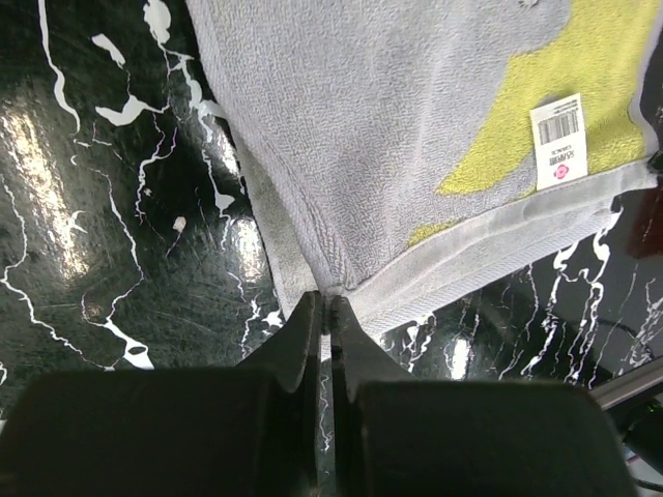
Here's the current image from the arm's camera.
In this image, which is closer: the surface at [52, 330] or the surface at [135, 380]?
the surface at [135, 380]

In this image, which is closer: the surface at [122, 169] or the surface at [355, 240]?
the surface at [122, 169]

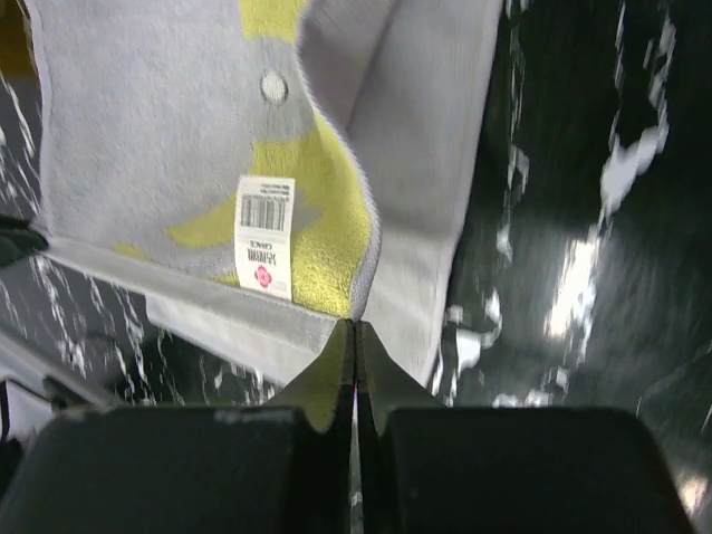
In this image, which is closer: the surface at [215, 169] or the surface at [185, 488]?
the surface at [185, 488]

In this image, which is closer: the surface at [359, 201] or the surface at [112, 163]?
the surface at [359, 201]

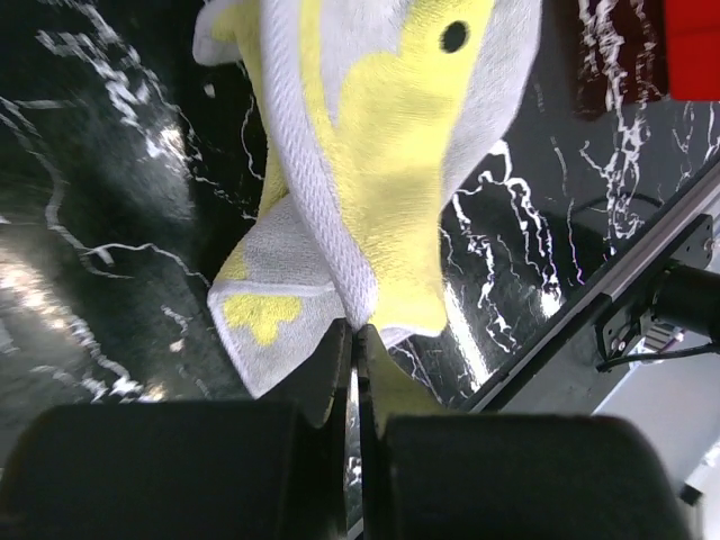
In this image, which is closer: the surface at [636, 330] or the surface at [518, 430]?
the surface at [518, 430]

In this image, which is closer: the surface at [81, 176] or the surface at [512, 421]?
the surface at [512, 421]

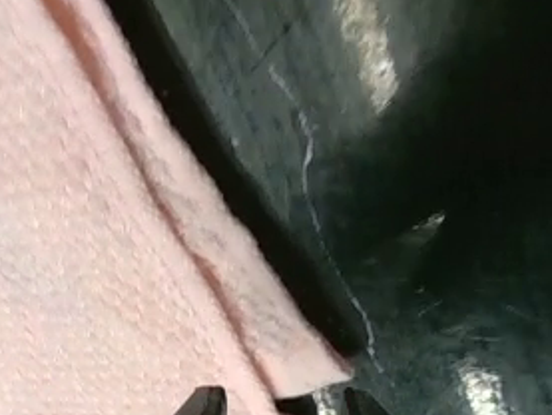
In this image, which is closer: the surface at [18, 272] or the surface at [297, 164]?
the surface at [297, 164]

